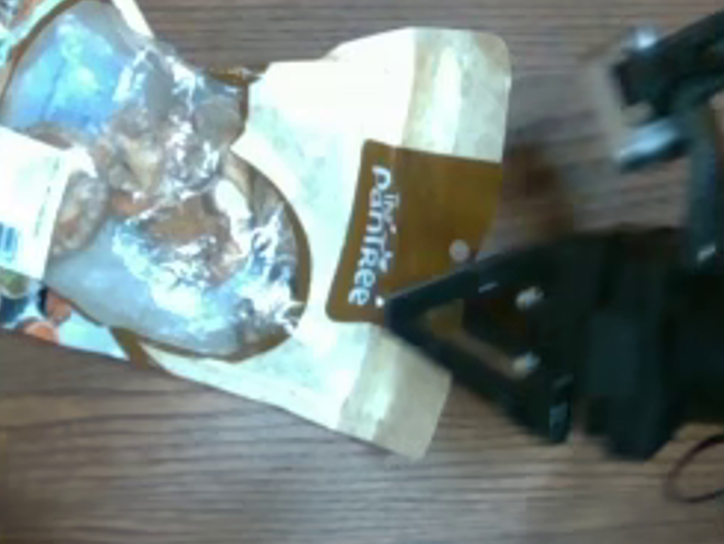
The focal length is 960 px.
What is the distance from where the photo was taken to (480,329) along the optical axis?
0.35 m

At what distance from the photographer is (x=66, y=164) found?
34.3cm

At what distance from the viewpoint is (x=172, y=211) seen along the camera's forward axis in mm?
354

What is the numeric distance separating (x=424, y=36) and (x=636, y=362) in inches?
6.70

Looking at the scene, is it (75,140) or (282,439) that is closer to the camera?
(75,140)

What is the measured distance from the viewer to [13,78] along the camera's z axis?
340 mm

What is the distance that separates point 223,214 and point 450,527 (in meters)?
0.15

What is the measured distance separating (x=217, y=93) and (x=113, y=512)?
166mm

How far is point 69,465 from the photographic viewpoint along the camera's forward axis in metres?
0.36

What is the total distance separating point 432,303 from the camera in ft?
1.08

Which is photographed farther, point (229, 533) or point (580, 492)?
point (580, 492)

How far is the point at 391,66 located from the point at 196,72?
0.07 metres

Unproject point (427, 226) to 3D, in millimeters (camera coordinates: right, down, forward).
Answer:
(25, -17, 372)

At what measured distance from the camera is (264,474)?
0.38 metres

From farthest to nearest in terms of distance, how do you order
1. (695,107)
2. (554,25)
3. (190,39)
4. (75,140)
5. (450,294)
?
(554,25) → (190,39) → (75,140) → (450,294) → (695,107)

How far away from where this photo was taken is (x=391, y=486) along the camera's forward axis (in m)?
0.38

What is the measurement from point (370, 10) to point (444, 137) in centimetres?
7.1

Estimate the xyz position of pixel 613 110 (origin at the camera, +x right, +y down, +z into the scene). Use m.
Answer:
(0.078, -0.049, 0.305)

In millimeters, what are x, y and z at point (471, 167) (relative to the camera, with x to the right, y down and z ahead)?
(42, -40, 379)

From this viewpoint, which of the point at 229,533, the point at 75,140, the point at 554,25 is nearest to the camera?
the point at 75,140

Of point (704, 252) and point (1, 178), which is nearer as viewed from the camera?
point (704, 252)

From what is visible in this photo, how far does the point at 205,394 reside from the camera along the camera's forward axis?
377 mm
